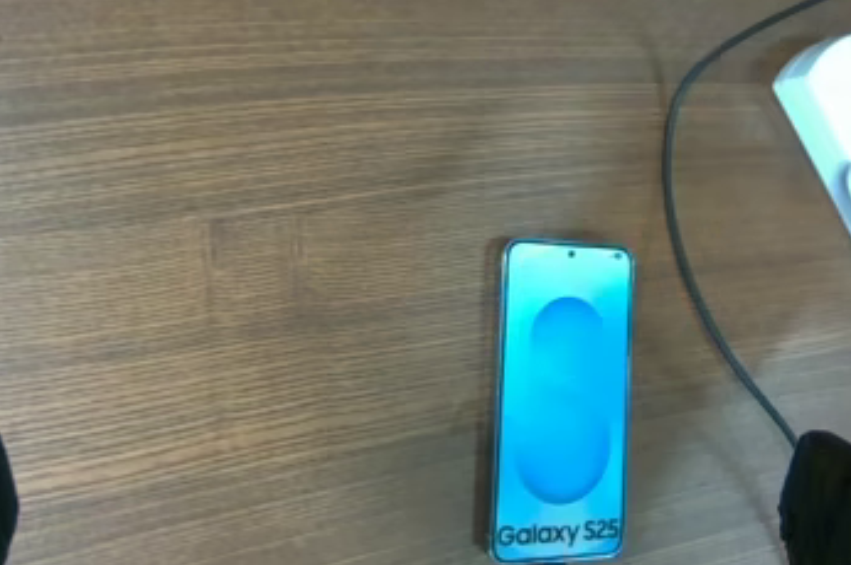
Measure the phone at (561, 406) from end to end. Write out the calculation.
True size ≈ 14.3 cm
Endpoints: (556, 560), (568, 244)
Size in pixels = √((568 - 556)² + (560 - 244)²) = 316 px
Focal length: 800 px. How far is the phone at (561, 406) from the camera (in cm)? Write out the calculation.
Depth = focal length · true size / size in pixels = 800 · 14.3 / 316 = 36.2 cm
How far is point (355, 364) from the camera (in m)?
0.342
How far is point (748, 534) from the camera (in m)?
0.411
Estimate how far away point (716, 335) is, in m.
0.412
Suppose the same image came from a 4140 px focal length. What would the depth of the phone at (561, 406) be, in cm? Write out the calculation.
Depth = focal length · true size / size in pixels = 4140 · 14.3 / 316 = 187.3 cm
